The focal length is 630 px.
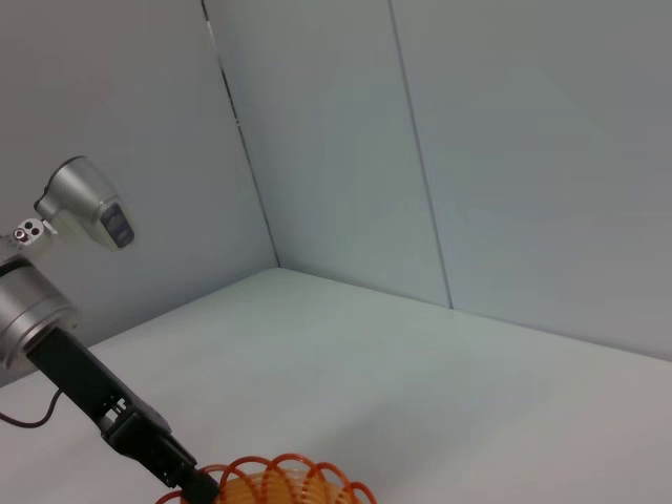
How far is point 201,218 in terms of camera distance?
0.935 m

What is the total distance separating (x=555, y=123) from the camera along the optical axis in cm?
49.3

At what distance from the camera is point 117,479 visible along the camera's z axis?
524 mm

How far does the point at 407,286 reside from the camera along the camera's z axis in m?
0.734

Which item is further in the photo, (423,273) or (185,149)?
(185,149)

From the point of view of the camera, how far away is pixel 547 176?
518 millimetres

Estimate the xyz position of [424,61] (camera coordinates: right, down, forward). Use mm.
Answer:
(75, -176, 584)

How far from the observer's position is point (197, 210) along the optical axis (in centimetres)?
93.2

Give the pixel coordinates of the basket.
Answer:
(278, 486)

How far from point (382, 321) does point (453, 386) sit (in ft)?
0.552

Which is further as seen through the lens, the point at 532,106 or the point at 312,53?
the point at 312,53

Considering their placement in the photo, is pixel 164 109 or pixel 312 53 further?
pixel 164 109

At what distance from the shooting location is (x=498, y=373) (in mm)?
528

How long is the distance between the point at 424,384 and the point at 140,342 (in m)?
0.425

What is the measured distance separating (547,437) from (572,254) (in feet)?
0.528

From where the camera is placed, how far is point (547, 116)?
0.497 meters

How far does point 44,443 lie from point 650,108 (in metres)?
0.595

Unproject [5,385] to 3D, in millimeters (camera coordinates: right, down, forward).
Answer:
(-413, 162, 786)
